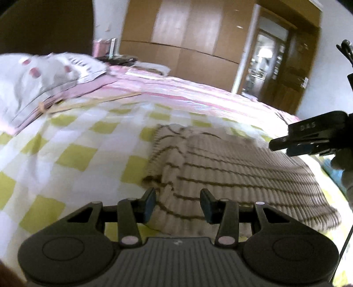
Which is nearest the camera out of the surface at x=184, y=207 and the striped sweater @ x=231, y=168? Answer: the surface at x=184, y=207
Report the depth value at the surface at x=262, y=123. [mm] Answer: ~651mm
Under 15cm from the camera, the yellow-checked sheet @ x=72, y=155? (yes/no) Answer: no
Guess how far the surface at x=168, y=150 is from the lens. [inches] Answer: ~9.9in
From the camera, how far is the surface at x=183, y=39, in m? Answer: ~1.779m
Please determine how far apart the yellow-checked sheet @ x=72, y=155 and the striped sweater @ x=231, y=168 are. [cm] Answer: ~25.2cm
